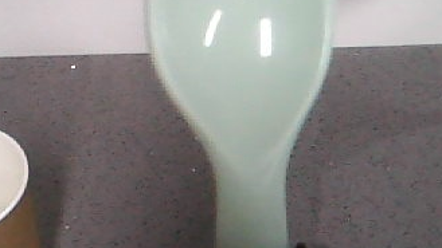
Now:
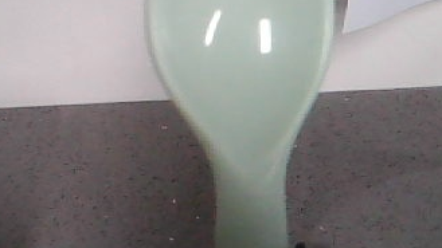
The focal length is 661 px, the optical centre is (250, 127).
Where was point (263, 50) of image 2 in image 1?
moved
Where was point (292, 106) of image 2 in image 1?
moved
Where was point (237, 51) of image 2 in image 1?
moved
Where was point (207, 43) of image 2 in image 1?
moved
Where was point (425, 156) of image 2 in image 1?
[428, 104]
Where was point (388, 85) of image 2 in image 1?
[396, 41]
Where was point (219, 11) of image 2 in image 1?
moved
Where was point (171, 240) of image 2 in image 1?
[193, 171]
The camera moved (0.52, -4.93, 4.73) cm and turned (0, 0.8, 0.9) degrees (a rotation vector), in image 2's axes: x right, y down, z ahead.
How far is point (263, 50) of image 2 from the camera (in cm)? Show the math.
In image 1: it moved, so can't triangulate
Depth by eye ~ 13.9 cm
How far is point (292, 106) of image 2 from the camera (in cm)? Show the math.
In image 1: it moved, so can't triangulate
Depth by eye ~ 13.6 cm
